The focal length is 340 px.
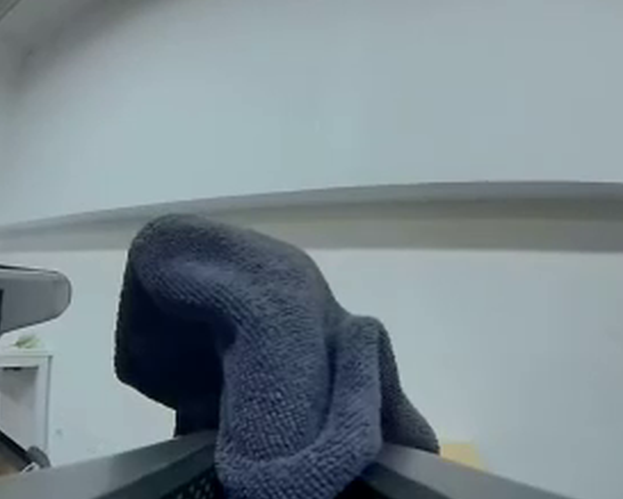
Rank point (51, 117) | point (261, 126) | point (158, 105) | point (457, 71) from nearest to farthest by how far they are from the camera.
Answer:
point (457, 71) < point (261, 126) < point (158, 105) < point (51, 117)

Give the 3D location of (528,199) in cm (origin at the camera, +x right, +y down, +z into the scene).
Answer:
(67.1, -16.1, 98.1)

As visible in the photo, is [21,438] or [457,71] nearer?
[457,71]

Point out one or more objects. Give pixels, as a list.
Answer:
- cloth [254,404]

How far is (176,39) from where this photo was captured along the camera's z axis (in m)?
1.540

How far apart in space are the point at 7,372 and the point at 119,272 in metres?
1.256

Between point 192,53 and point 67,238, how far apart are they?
4.127 feet

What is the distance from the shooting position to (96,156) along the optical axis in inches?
61.05

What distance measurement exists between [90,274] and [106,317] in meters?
0.283

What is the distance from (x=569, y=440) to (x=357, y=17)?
1.595 meters

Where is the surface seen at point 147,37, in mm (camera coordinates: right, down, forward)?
(-896, -1204, 1652)

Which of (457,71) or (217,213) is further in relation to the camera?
(217,213)

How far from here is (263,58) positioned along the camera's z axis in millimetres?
1290

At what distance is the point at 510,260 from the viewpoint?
0.989m

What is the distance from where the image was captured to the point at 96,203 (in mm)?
1457

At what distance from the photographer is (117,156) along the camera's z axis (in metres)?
1.479

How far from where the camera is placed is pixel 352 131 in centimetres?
107.4

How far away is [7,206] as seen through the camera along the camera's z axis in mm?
1872
